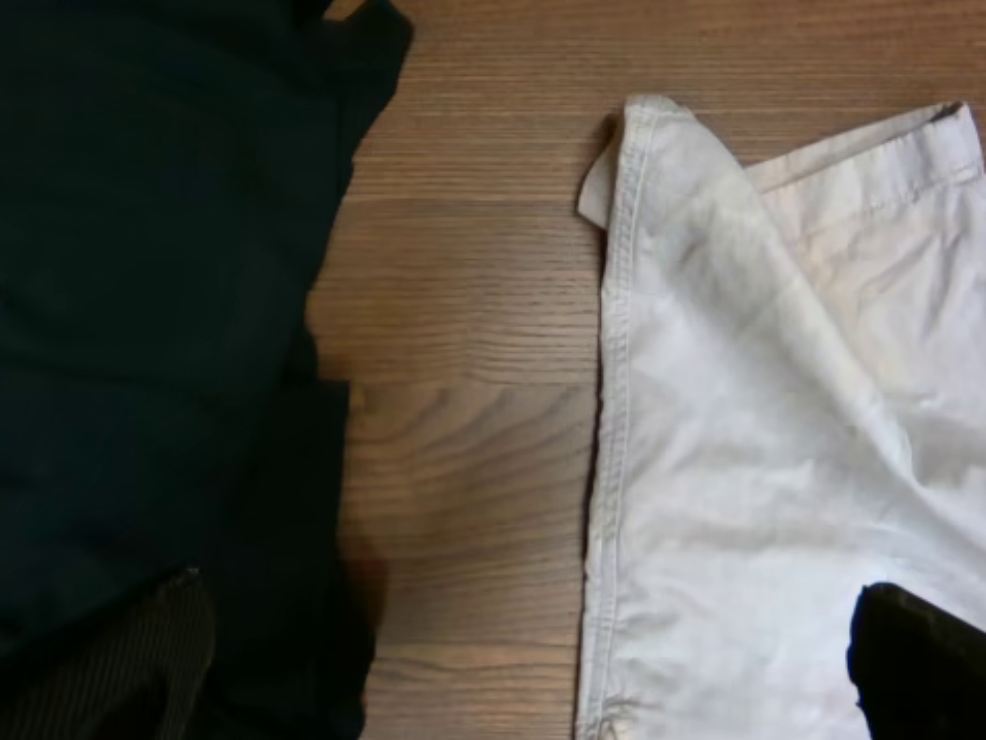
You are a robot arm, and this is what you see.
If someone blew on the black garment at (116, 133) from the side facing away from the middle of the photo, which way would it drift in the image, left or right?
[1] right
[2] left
1
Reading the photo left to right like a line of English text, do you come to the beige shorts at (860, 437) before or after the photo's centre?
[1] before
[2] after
2
